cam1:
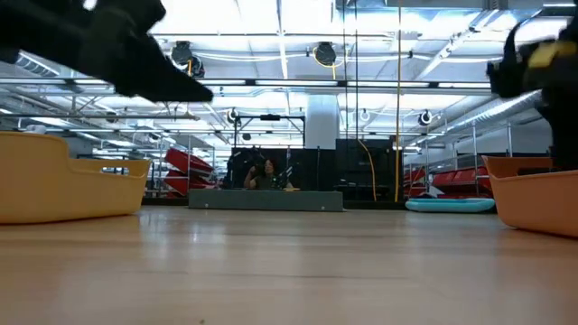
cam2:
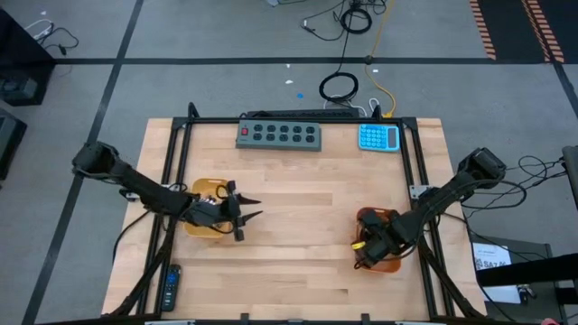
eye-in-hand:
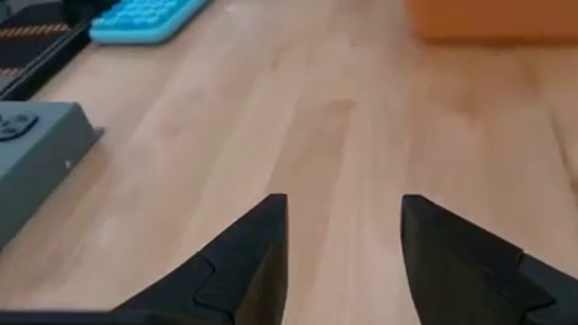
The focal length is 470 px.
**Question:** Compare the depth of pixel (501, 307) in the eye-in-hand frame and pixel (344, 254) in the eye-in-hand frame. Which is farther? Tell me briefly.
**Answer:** That would be pixel (344, 254) in the eye-in-hand frame.

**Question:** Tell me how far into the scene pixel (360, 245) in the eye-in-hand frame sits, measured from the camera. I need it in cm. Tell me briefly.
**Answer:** Looks like 27.1 cm.

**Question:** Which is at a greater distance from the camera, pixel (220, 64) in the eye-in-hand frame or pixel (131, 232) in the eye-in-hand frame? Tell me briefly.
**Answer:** Pixel (220, 64) in the eye-in-hand frame is the more distant one.

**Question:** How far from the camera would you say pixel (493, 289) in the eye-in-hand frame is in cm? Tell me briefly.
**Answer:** 6.6 cm, roughly.

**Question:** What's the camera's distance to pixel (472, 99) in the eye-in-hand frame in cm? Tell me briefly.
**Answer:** The camera is 34.4 cm from pixel (472, 99) in the eye-in-hand frame.

